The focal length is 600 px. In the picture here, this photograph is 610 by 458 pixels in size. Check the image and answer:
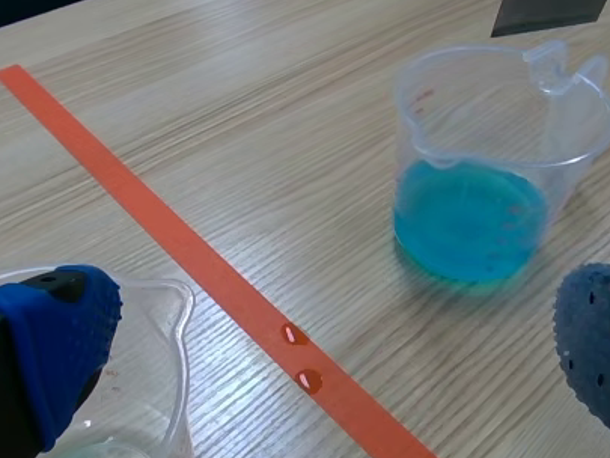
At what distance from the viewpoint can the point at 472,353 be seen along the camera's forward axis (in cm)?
27.0

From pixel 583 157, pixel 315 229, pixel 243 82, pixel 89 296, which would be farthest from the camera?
pixel 243 82

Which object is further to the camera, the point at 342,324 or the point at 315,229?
the point at 315,229

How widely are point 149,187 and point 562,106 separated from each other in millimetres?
225

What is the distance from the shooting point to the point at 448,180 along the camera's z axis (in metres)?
0.254

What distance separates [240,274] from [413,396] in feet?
0.347

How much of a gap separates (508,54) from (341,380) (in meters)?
0.174

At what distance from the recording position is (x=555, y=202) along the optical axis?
0.259 m

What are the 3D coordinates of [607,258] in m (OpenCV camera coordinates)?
(0.159, 0.016, 0.314)

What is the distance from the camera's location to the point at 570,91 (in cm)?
28.2

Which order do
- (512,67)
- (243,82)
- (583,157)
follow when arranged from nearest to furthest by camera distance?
(583,157), (512,67), (243,82)

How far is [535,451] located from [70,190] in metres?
0.280

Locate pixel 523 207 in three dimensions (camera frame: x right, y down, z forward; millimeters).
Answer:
(93, -9, 255)

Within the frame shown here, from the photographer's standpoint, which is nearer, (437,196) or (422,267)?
(437,196)

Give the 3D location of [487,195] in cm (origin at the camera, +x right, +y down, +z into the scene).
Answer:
(7.6, -1.4, 25.2)

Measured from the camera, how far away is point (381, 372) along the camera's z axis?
262mm

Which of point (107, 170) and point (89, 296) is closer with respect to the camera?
point (89, 296)

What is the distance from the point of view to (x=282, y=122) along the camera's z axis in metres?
0.396

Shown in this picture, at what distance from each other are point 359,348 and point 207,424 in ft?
0.251

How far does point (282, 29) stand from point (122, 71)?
13.4 centimetres

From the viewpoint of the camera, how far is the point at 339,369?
262mm

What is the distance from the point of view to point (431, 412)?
0.249 m

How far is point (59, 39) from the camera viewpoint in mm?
471
